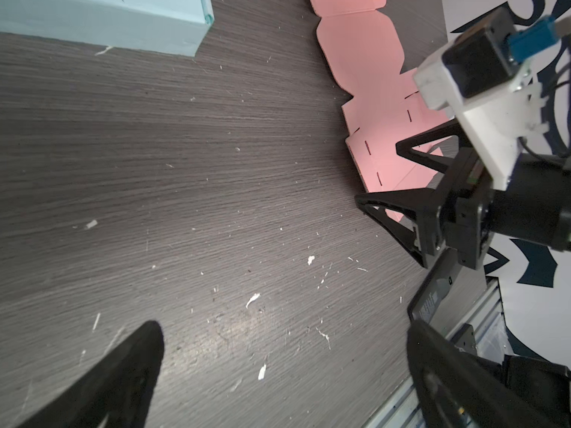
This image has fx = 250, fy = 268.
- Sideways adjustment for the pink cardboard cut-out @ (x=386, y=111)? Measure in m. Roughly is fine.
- 0.17 m to the right
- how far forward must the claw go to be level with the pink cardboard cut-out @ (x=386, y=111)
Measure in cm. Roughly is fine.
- 34 cm
